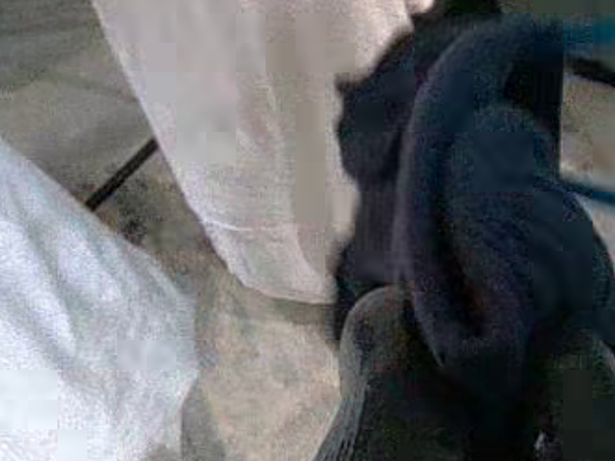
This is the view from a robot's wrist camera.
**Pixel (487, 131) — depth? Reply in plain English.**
Pixel (487, 131) sits about 0.08 meters away.

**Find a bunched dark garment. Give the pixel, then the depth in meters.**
(493, 216), 0.08 meters

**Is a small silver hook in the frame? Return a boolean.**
False

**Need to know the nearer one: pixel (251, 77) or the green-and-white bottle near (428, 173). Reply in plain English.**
There isn't a green-and-white bottle in this view.

